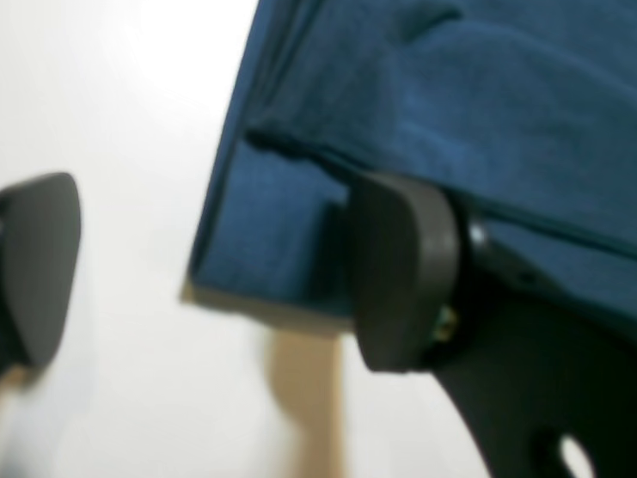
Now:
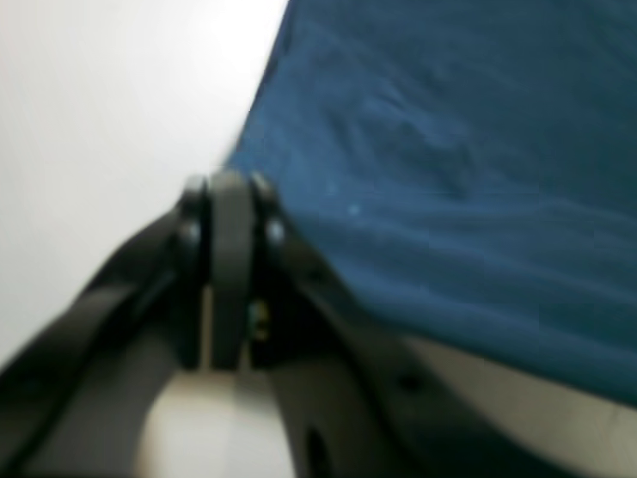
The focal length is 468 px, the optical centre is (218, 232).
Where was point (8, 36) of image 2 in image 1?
out of view
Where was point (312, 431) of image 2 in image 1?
on the gripper
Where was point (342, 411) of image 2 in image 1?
on the gripper
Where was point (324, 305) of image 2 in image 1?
on the gripper
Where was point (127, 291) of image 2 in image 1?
on the gripper
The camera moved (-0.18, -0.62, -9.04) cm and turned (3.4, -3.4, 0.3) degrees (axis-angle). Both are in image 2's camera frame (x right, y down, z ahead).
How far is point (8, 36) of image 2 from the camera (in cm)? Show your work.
Match in image 1: out of view, so can't triangulate
Depth by eye ≈ 20.6 cm
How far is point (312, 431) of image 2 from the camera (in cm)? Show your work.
Match in image 1: it moves with the camera, so can't triangulate
Depth by eye ≈ 8.3 cm
